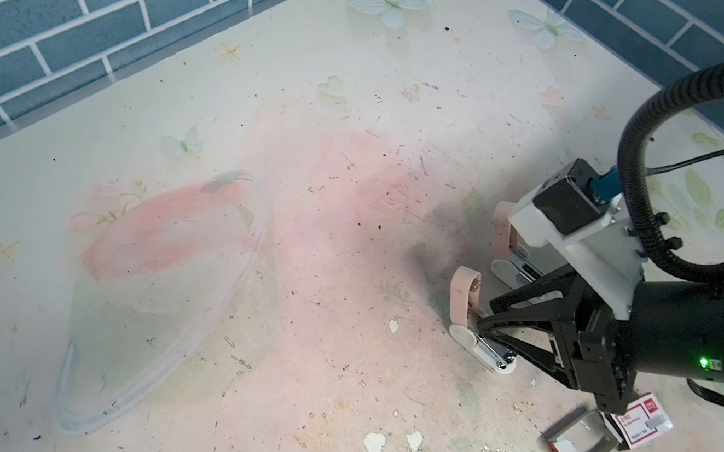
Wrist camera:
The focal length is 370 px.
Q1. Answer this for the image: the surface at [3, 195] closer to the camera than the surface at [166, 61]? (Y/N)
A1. Y

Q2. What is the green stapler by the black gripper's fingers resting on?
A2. The stapler by the gripper's fingers is pink and white, not green, and it is on a pale patterned surface.

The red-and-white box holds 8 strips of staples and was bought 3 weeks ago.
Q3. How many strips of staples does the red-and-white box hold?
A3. 8 strips

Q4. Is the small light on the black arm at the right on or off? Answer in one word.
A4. On

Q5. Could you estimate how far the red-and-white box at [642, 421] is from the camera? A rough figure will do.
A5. 357 millimeters

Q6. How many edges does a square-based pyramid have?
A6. A square-based pyramid has eight edges.

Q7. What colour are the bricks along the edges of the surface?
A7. Blue with white lines

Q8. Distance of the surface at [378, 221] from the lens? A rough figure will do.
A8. 402 millimeters

